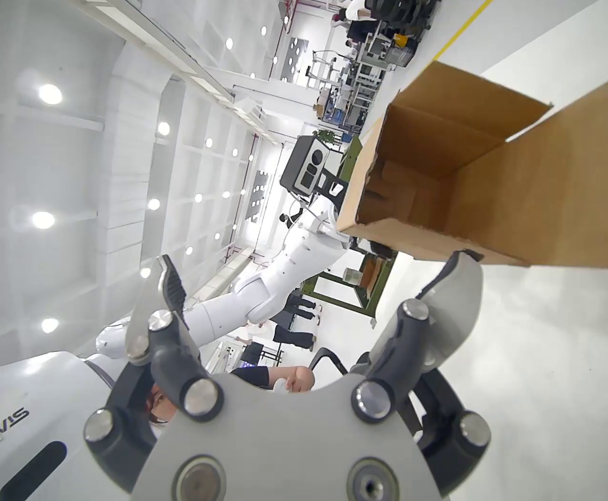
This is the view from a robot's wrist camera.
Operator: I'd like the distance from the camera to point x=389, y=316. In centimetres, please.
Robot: 53.6 centimetres from the camera.
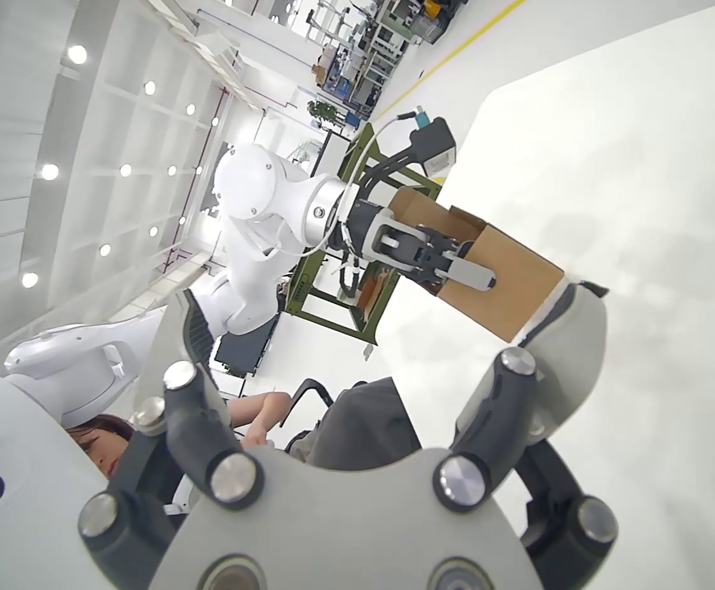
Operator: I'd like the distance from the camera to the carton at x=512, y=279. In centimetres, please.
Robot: 26.7 centimetres from the camera.
